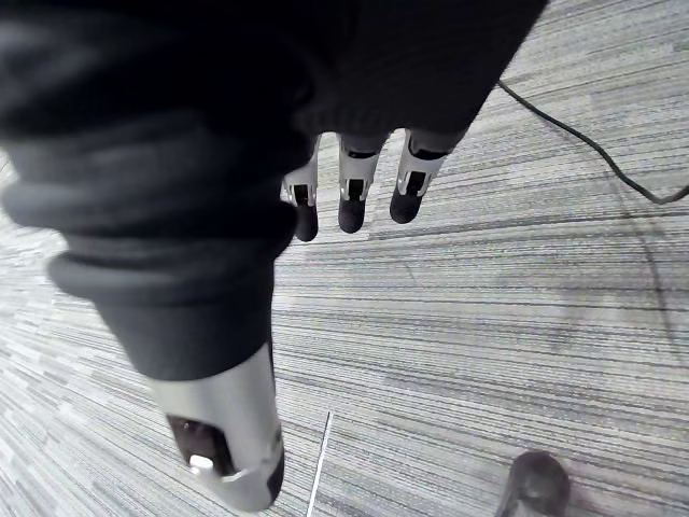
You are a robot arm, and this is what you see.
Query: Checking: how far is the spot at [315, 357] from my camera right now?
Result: 59.6 centimetres
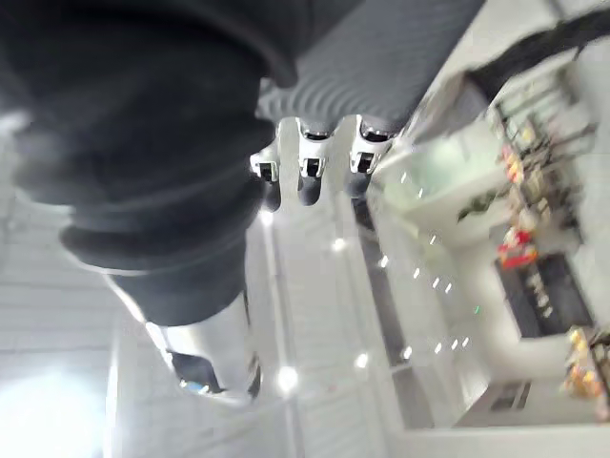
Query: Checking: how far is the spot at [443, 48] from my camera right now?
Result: 6.0 centimetres
